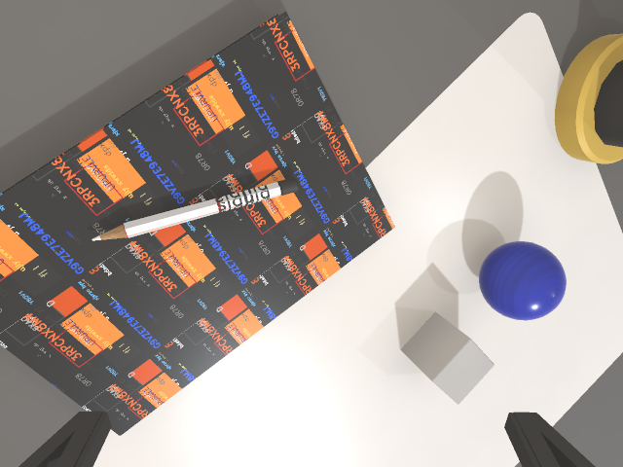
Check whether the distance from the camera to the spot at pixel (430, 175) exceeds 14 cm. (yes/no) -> yes
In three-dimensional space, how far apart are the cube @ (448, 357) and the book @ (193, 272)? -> My estimate is 18.2 cm.
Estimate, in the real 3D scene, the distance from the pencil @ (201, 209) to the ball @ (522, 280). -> My estimate is 21.2 cm.
